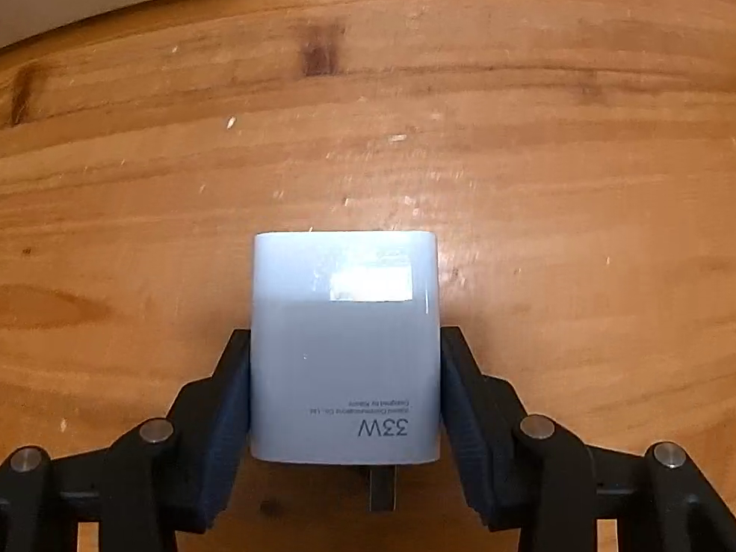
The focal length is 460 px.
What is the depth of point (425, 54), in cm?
14.3
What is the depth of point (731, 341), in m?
0.112
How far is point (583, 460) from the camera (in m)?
0.062
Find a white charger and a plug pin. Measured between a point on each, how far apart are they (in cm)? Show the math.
White charger: at (345, 351), depth ≈ 9.4 cm
Plug pin: at (382, 490), depth ≈ 10.2 cm
Gap in the image plane ≈ 4.1 cm
Depth gap = 10.2 − 9.4 = 0.8 cm
Straight-line distance = √(gap in the image plane² + depth gap²) = √(4.1² + 0.8²) = 4.2 cm
